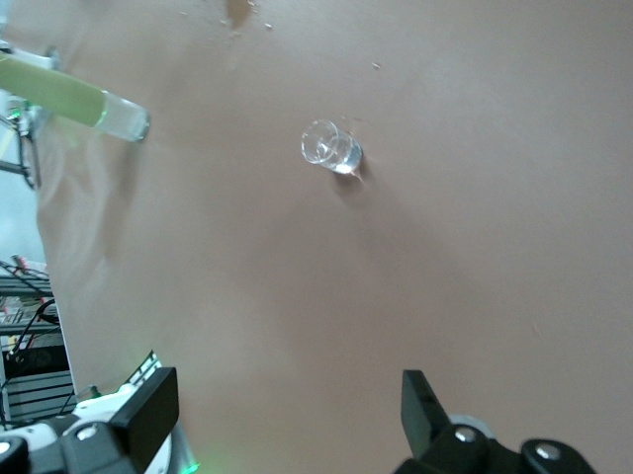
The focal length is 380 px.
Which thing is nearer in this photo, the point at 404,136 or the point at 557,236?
the point at 557,236

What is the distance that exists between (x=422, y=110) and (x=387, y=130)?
0.045 meters

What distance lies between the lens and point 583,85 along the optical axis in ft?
1.096

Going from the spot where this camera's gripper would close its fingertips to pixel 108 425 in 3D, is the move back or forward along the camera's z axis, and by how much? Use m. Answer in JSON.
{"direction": "back", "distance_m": 0.055}

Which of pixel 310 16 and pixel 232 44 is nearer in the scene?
pixel 310 16

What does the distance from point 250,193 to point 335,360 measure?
10.40 inches

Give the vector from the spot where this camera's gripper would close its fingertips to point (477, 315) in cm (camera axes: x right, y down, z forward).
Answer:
(15.9, 1.2, 19.4)

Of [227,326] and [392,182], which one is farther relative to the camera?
[227,326]

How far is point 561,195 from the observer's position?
332 mm

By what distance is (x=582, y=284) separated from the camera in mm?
315

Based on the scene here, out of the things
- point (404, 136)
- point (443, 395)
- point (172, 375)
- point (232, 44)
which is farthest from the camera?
point (232, 44)

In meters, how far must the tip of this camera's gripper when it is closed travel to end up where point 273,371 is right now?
0.343

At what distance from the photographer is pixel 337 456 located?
0.419 m

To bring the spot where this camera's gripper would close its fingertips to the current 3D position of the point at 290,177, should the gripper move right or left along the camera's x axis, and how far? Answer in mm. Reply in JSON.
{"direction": "left", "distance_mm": 28}

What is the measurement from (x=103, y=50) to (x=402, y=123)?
84.0 cm

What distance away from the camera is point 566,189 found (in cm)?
33.0

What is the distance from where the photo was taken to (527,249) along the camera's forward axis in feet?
1.120

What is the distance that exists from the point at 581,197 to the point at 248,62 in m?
0.495

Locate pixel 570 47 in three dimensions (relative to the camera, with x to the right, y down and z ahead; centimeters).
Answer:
(22.8, -17.4, 34.4)

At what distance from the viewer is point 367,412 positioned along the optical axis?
40.6 cm

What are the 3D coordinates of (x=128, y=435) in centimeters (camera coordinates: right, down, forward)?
(-5.6, 5.8, 11.1)

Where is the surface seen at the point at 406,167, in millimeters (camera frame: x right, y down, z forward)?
(95, -79, 420)

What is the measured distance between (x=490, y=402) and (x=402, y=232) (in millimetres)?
181

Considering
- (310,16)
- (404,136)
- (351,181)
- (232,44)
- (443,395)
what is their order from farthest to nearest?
(232,44), (310,16), (351,181), (404,136), (443,395)

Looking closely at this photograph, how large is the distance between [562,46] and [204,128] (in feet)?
1.665

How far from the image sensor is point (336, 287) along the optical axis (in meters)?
0.449

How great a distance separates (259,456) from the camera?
1.576 feet
